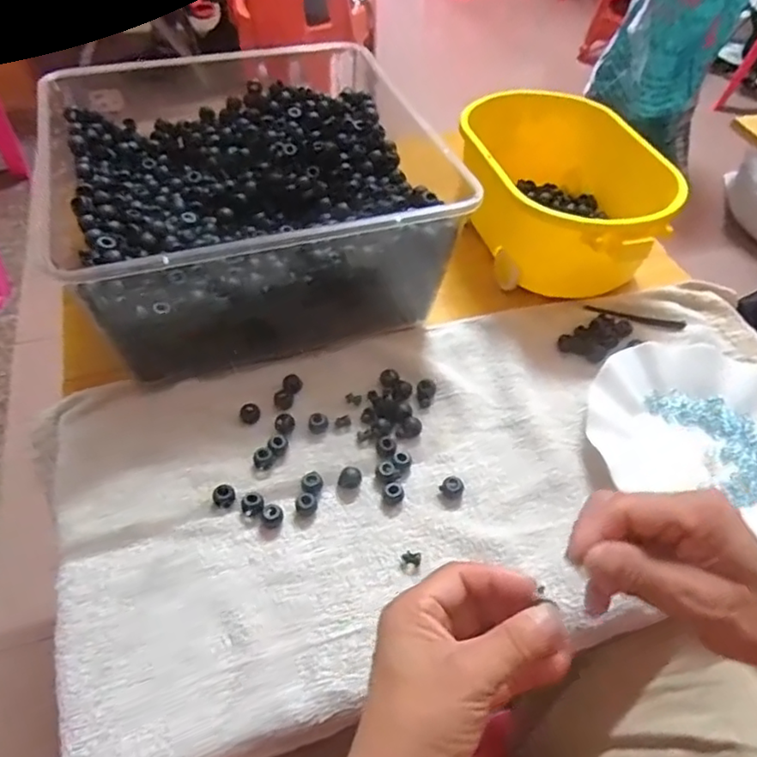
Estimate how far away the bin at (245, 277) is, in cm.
52.8
